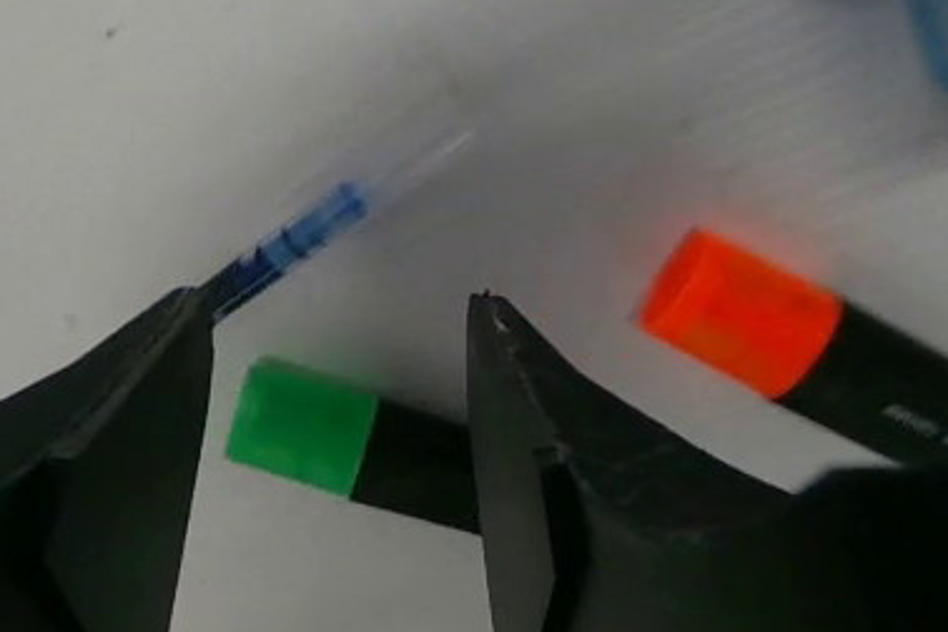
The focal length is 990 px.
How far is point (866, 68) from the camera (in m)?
0.20
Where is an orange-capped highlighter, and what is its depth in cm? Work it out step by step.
Location: (761, 324)
Opposite edges: (848, 434), (904, 333)
Size in the image = sqrt((904 - 848)**2 + (434 - 333)**2) = 115 px
Actual size ~ 2.5 cm
Depth = focal length * actual size / size in the image = 990 * 2.5 / 115 = 21.5 cm
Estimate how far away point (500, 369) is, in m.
0.11
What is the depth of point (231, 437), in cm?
23.3
